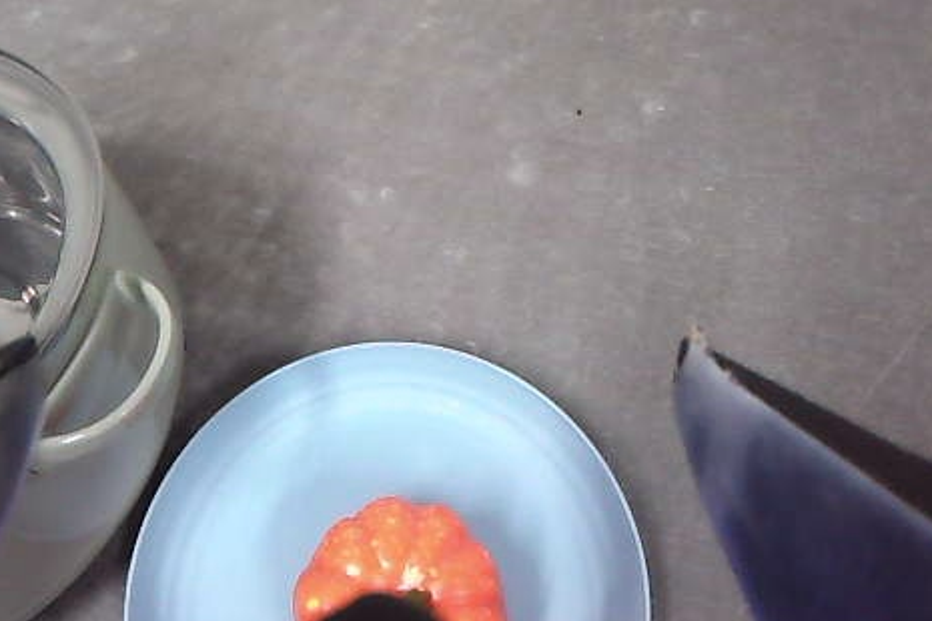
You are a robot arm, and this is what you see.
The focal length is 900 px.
### Should you shift left or right to be lined up with the plate at pixel (x=227, y=511)? Answer in a sentence.
With the gripper as reference, the plate at pixel (x=227, y=511) sits to the left.

### image from the wrist: is it up or down to get on the plate at pixel (x=227, y=511)
Answer in a sentence.
To point straight at the plate at pixel (x=227, y=511), the robot's hand shifts in its camera picture down.

### How far away from the viewer does the plate at pixel (x=227, y=511) sit? Roughly is fine. Answer in a sentence.
The camera is separated from the plate at pixel (x=227, y=511) by 39 centimetres.

